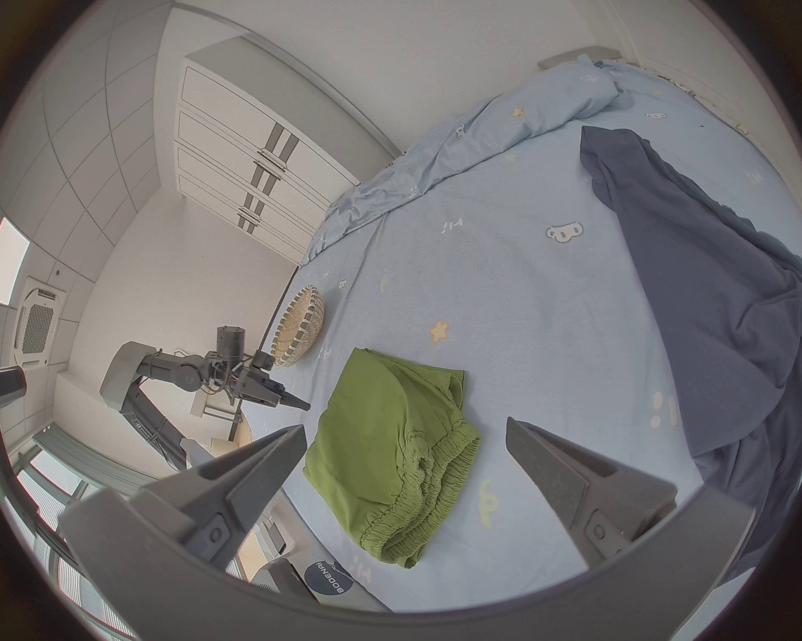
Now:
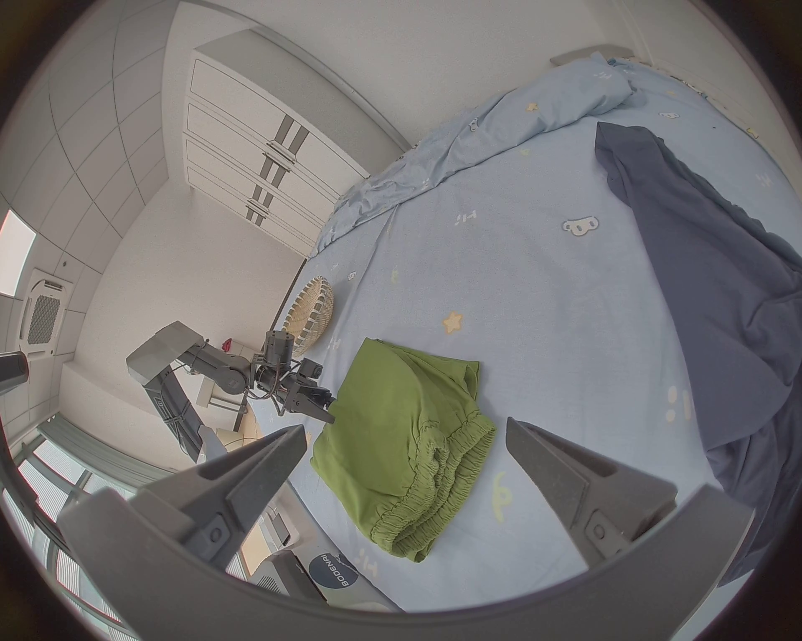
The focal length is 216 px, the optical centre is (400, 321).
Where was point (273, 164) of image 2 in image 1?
[264, 172]
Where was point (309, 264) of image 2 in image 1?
[301, 272]
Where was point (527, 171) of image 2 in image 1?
[512, 178]
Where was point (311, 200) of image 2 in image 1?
[302, 208]
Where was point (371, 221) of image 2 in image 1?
[360, 229]
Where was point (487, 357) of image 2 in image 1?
[472, 366]
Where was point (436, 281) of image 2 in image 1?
[423, 290]
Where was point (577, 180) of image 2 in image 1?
[561, 185]
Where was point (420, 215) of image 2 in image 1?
[407, 224]
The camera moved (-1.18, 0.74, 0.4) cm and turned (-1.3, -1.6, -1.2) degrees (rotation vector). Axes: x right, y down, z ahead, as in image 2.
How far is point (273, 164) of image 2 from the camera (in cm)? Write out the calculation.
In image 1: (264, 172)
Lens distortion: too large to triangulate
Depth ≈ 123.2 cm
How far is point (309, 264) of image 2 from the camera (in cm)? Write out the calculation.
In image 1: (301, 272)
Lens distortion: small
Corrected for the turn = (301, 272) rotated by (1.3, 1.6, 1.2) degrees = (309, 265)
Parallax in y = 265 − 264 = 1 px, too small to triangulate
Depth ≈ 128.1 cm
